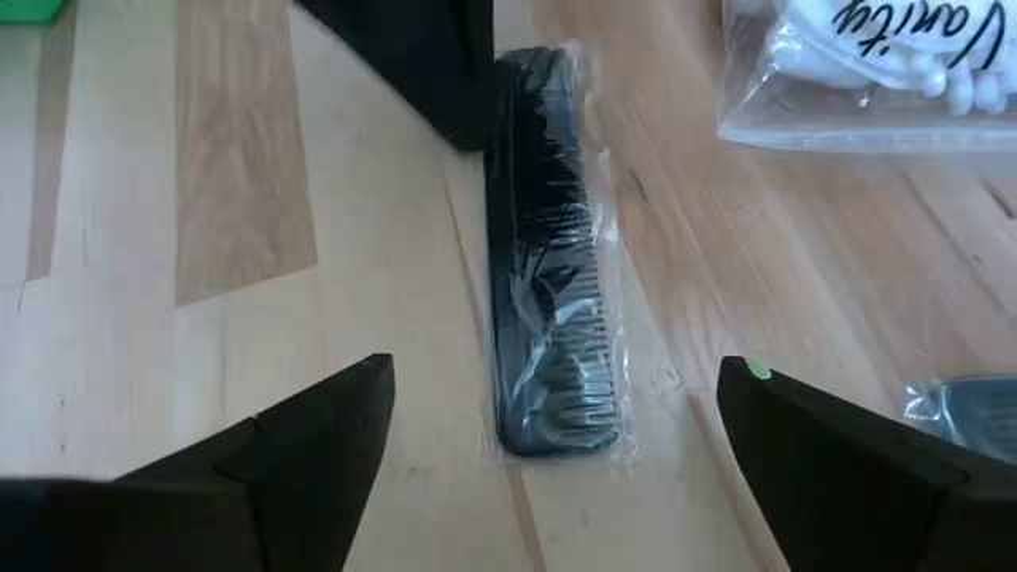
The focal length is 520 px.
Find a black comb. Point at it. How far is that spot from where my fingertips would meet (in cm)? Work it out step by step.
Where the fingertips would meet: at (559, 377), depth: about 10.9 cm
Black comb: at (549, 286), depth: about 14.0 cm
Forward = object depth - fingertip depth = 14.0 - 10.9 = 3.1 cm
Right of the fingertips: about 0.0 cm
Down from the fingertips: about -1.9 cm
Distance = sqrt(forward^2 + right^2 + down^2) = sqrt(3.1^2 + 0.0^2 + (-1.9)^2) = 3.6 cm
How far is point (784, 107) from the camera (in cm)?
14.7
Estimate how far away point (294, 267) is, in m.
0.154
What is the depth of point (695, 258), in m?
0.137
